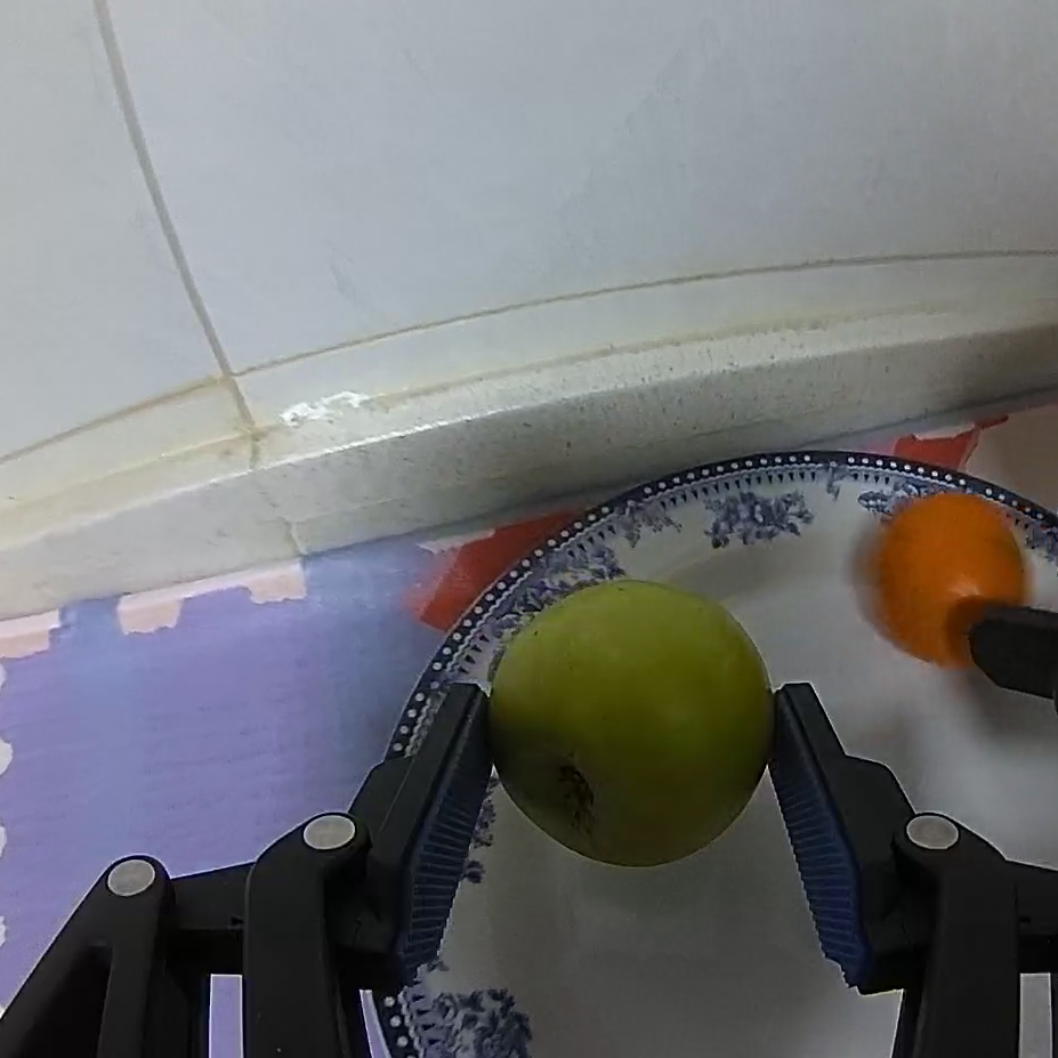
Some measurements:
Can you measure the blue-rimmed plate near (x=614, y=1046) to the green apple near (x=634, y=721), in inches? ~3.0 inches.
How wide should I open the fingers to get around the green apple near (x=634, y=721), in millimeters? ~44 millimeters.
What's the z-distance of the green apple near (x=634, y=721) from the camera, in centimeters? ~9.5 centimeters.
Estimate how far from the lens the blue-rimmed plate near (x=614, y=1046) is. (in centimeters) ~10.9 centimeters.
